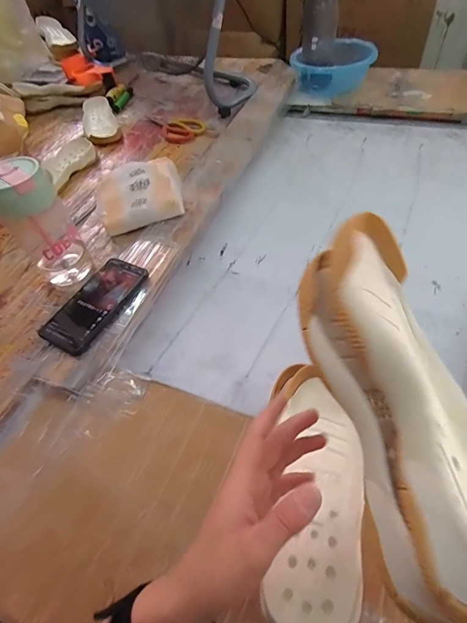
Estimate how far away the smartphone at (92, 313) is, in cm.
53.9
